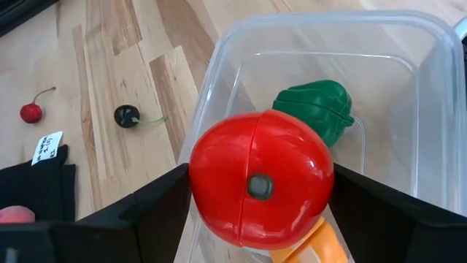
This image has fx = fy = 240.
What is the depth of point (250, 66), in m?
0.23
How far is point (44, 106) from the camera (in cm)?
30.5
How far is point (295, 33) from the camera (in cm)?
23.0
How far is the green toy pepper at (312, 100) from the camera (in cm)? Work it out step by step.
Physical size ≈ 4.8 cm
Opposite edges: (293, 87), (349, 125)
Apparent size = √((349 - 293)² + (125 - 87)²) = 68 px
Distance from the camera = focal length × physical size / apparent size = 240 × 4.8 / 68 = 16.9 cm
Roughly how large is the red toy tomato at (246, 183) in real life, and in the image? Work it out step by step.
Physical size ≈ 5.4 cm
Opposite edges: (192, 193), (332, 168)
Apparent size = √((332 - 192)² + (193 - 168)²) = 142 px
